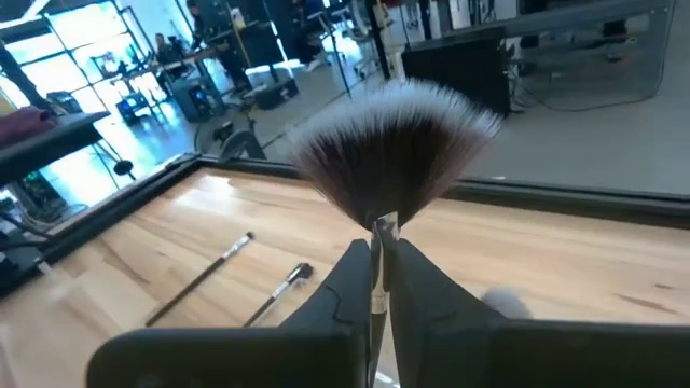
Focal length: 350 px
Estimate the camera's range to the point at (82, 341). Answer in cm. Reply in plain English. Looks like 37 cm.
What's the distance from my viewpoint to the point at (109, 31)? Answer in cm. Reply in plain English. I'd say 397 cm.
What's the distance to the point at (175, 235) from the camera position? Answer in cm. Reply in plain English. 51 cm or so.
Determine whether the point at (667, 78) is located at a distance greater than 100 cm from the camera. (yes/no) yes
Find the distance between the point at (329, 36) and the camera. Answer in cm. Reply in plain English. The point at (329, 36) sits about 449 cm away.
How far off is the point at (102, 37) from whoever took this picture? Answer in cm. Reply in plain English. I'd say 393 cm.
Tell me how far into the scene the point at (519, 182) sits, measured from the camera. Answer in cm. Reply in plain English. It's roughly 36 cm from the lens.
What distance separates the point at (329, 36) from the point at (82, 341)? Answer in cm. Reply in plain English. About 468 cm.
